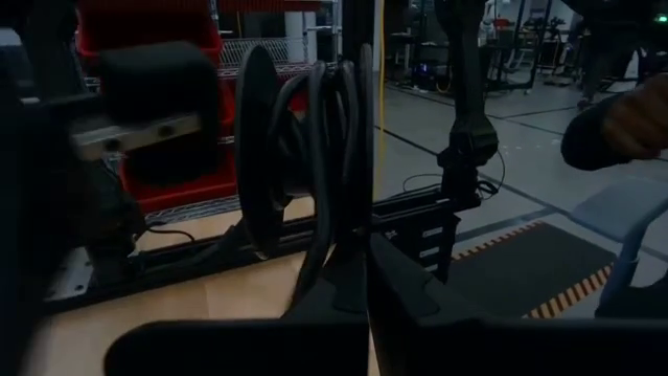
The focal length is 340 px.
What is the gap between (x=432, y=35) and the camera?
4.967m

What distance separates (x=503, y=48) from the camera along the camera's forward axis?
477.1cm

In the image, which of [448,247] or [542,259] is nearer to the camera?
[448,247]

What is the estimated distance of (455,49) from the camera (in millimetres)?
566

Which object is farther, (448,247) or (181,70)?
(448,247)

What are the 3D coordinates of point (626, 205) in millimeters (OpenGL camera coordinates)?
(518, -32, -588)

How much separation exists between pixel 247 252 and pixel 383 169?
7.562 ft

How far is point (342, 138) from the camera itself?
0.107 meters

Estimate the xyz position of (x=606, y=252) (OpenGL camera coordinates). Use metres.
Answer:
(1.399, -0.332, -1.701)

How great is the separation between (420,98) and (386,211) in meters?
4.867

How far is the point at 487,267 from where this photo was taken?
1.606 metres

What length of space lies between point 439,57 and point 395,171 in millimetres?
2961

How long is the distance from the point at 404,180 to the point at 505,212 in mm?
730

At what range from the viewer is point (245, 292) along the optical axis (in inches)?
18.19

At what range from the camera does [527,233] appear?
6.154ft

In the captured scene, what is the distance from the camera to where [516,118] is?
408.4 centimetres

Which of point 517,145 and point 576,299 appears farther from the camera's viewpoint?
point 517,145
